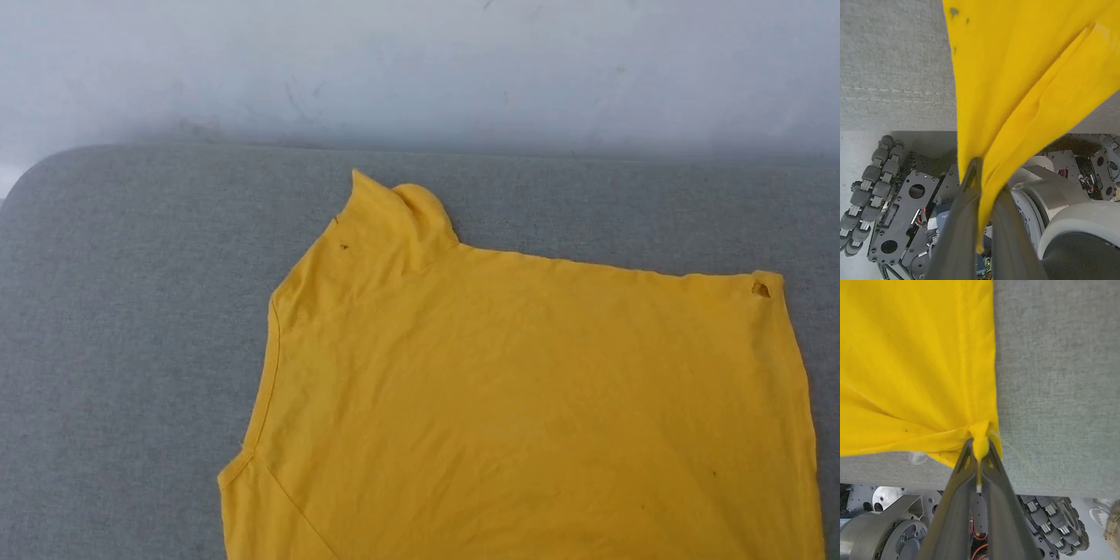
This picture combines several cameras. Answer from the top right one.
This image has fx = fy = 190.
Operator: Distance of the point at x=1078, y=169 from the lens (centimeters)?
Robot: Somewhere near 53.7 cm.
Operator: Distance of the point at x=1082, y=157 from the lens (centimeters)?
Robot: Somewhere near 51.7 cm.
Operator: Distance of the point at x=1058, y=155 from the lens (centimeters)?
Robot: Somewhere near 49.9 cm.
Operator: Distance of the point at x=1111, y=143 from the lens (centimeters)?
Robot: Somewhere near 49.5 cm.
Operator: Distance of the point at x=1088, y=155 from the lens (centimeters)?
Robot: Somewhere near 50.4 cm.
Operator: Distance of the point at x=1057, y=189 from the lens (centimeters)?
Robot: Somewhere near 34.1 cm.
